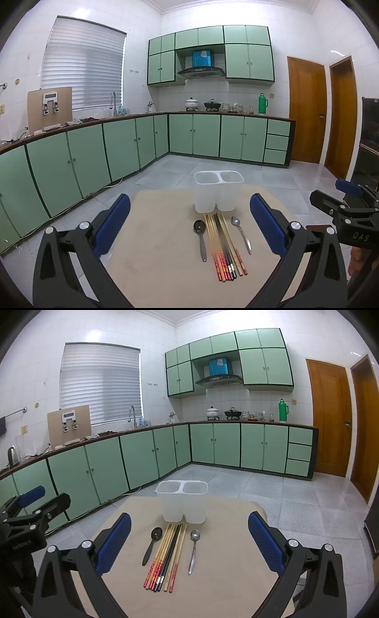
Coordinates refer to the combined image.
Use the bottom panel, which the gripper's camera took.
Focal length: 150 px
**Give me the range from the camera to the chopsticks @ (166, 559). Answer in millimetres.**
309

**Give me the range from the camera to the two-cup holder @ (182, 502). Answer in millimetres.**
413

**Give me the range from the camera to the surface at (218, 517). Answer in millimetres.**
458

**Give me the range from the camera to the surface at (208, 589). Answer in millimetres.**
224

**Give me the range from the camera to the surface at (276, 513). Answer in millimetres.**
1121

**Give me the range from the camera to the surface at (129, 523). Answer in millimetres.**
108

